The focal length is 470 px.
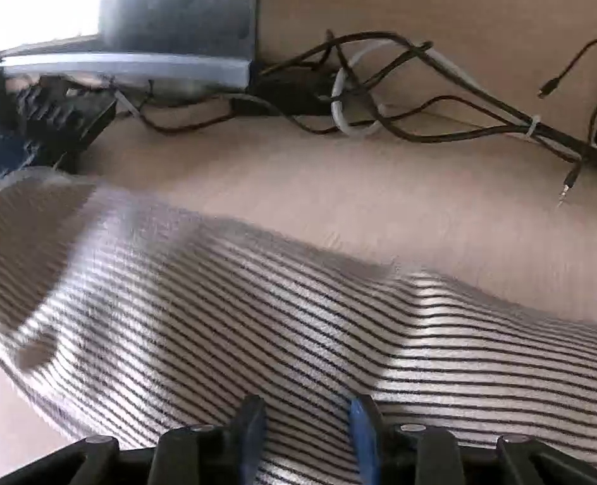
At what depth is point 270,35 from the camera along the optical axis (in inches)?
18.40

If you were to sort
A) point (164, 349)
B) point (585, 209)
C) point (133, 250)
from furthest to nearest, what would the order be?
point (585, 209)
point (133, 250)
point (164, 349)

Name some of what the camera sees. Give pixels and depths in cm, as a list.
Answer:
- striped garment (300,322): 14.4 cm
- tan desk (458,222): 30.9 cm

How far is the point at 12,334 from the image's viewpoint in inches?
5.85

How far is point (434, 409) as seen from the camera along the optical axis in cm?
12.4

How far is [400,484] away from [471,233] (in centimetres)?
23.9

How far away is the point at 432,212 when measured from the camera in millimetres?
320

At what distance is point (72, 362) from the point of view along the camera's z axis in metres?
0.14

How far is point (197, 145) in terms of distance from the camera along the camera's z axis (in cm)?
41.1

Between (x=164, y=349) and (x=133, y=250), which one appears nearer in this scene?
(x=164, y=349)

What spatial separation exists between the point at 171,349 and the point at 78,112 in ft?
1.03

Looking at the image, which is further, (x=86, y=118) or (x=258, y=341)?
(x=86, y=118)

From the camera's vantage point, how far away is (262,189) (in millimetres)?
347

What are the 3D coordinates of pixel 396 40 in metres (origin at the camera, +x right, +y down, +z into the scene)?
(0.073, -0.154, 0.330)

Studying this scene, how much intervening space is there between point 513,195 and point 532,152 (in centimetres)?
7.5

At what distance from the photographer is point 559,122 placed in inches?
14.12

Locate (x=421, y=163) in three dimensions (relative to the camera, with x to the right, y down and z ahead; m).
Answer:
(0.099, -0.065, 0.371)

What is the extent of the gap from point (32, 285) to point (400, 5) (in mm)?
377
